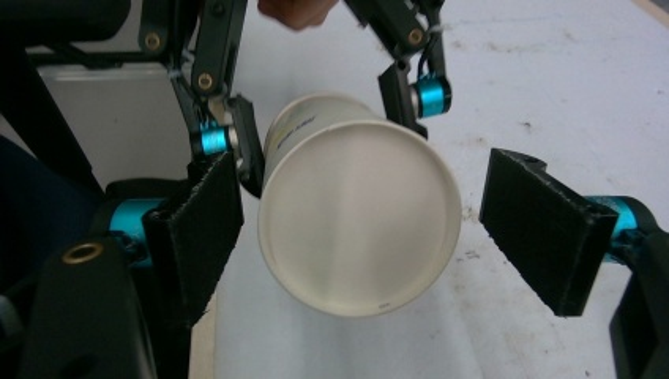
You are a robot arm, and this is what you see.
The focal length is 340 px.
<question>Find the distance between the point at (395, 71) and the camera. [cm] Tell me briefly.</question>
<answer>From where the picture was taken, the point at (395, 71) is about 13.2 cm away.</answer>
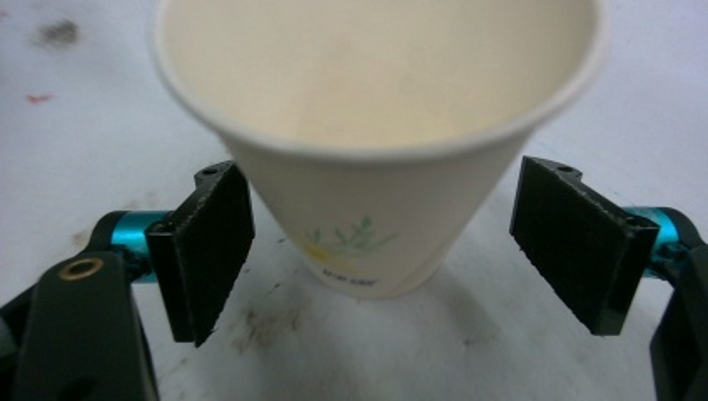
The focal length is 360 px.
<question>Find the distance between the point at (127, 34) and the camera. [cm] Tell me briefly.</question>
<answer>From where the picture was taken, the point at (127, 34) is about 19.8 cm away.</answer>
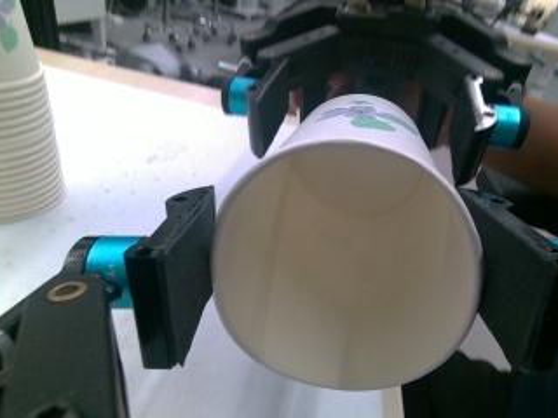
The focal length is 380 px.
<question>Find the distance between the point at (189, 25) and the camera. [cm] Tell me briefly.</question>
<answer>From where the picture was taken, the point at (189, 25) is about 327.6 cm away.</answer>
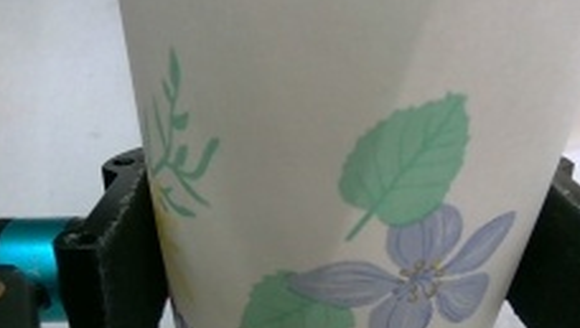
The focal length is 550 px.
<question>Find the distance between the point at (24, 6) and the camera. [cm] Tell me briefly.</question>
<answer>From where the picture was taken, the point at (24, 6) is about 24.7 cm away.</answer>
